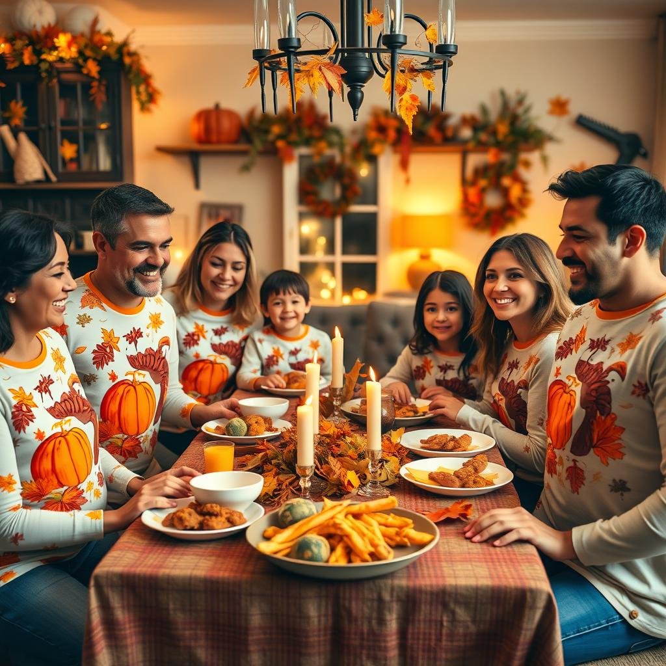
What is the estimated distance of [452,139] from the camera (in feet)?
19.3

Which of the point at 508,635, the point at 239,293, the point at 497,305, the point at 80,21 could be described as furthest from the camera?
the point at 80,21

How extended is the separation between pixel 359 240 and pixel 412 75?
4217 mm

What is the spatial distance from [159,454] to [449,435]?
1.23 metres

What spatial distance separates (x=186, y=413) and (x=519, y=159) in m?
4.45

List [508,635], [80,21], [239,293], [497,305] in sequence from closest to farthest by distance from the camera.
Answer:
[508,635] → [497,305] → [239,293] → [80,21]

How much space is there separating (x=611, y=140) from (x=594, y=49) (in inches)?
30.1

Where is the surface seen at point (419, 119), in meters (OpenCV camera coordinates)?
(0.72, -1.76, 5.76)

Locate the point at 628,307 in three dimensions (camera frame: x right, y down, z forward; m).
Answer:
(0.66, -0.06, 1.56)

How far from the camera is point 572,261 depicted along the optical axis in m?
1.59

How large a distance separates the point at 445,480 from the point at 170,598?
64cm

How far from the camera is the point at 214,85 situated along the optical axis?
6027 millimetres

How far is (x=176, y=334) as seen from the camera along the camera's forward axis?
2.58 m

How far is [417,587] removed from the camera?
1.12 m

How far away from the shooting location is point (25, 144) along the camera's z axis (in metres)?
5.29

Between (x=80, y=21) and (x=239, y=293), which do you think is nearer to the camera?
(x=239, y=293)

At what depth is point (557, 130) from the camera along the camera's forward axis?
5.95 m

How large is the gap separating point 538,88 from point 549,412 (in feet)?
16.0

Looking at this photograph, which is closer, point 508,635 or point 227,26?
point 508,635

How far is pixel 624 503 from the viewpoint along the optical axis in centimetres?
149

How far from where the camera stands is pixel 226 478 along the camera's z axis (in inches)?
56.6

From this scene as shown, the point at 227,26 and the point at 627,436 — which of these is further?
the point at 227,26

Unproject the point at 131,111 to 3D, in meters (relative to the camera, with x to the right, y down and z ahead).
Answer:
(-1.55, -1.70, 5.38)
